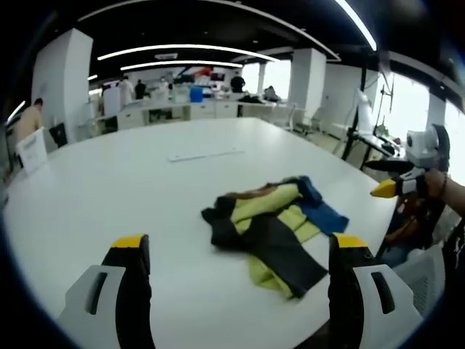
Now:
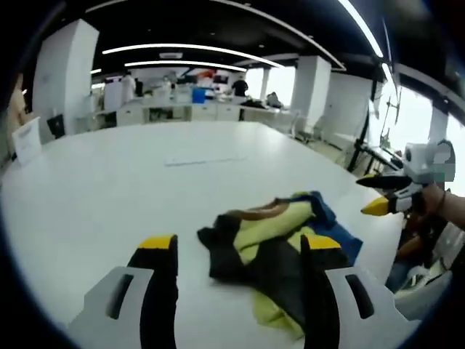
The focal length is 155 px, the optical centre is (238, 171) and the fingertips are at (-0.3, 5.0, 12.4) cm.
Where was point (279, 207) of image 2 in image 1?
[269, 189]
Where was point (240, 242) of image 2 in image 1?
[236, 217]
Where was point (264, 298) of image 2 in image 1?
[256, 261]
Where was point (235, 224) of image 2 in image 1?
[232, 203]
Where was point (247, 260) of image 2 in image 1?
[241, 231]
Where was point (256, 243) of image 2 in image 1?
[249, 217]
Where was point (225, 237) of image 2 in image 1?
[224, 213]
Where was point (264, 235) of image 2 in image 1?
[255, 211]
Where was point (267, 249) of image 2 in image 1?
[259, 223]
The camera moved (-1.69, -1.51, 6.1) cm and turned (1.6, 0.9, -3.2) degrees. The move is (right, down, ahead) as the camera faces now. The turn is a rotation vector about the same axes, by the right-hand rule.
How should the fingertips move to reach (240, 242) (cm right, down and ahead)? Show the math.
Match in image 1: (236, 217)
Lens distortion: too large to triangulate
Estimated depth ~ 22.2 cm
Right of the camera ~ 0.4 cm
Down from the camera ~ 10.9 cm
Offset = (right, down, depth) - fingertips = (0.4, 10.9, 22.2) - (-0.3, 5.0, 12.4) = (0.7, 5.9, 9.8) cm
Between the fingers? no
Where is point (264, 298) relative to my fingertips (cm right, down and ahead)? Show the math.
Match in image 1: (256, 261)
Lens distortion: too large to triangulate
Estimated depth ~ 15.3 cm
Right of the camera ~ 3.6 cm
Down from the camera ~ 16.9 cm
Offset = (right, down, depth) - fingertips = (3.6, 16.9, 15.3) - (-0.3, 5.0, 12.4) = (3.9, 11.9, 2.9) cm
Between the fingers? no
